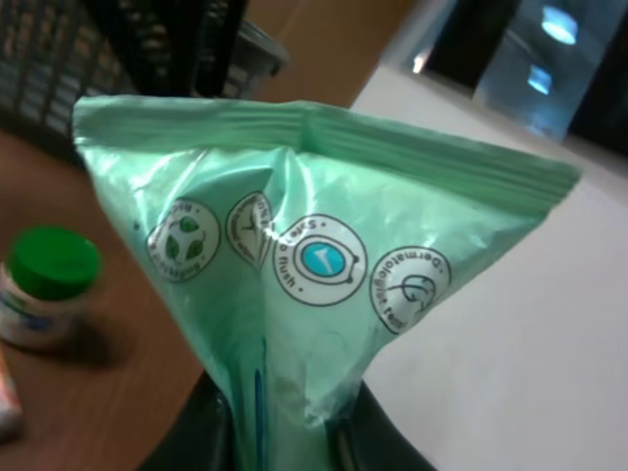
1. Range to the spot at pixel (211, 111)?
7.6 centimetres
2. Roughly how much farther back than the spot at pixel (211, 94) is the spot at pixel (552, 416)?
12.0 centimetres
3. What distance separates the spot at pixel (427, 229) from the camera?
7.4 centimetres
4. The spot at pixel (539, 190) is how far from the camera?
7.3 centimetres
5. I want to know how far the spot at pixel (590, 366) is from the camera.
37.0 centimetres
6. Tell me how far it is between the spot at pixel (427, 229) and the spot at pixel (539, 190).
1.9 centimetres
7. What is the depth value of the spot at pixel (4, 390)?
26.9 centimetres
